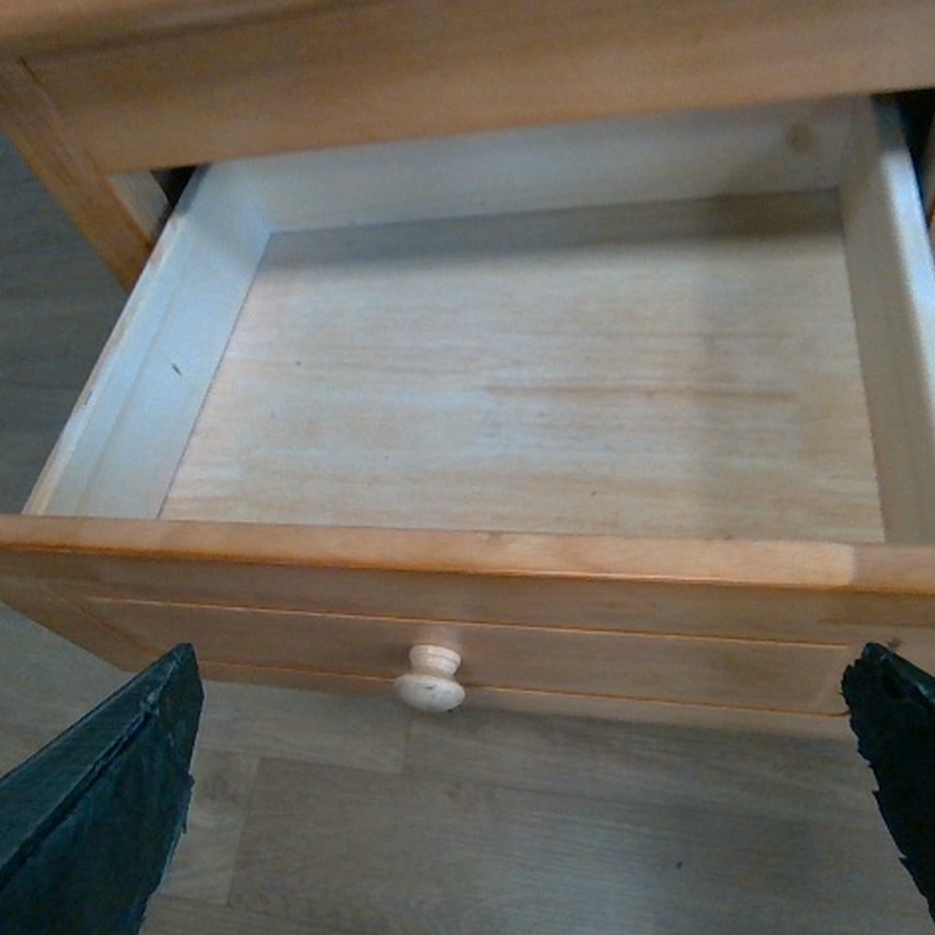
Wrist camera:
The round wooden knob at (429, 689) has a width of 2.0 centimeters.
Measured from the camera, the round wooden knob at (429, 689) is 27.4 centimeters away.
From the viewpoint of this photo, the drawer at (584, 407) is 37.7 centimeters away.
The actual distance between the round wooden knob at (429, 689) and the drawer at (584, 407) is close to 16.6 centimeters.
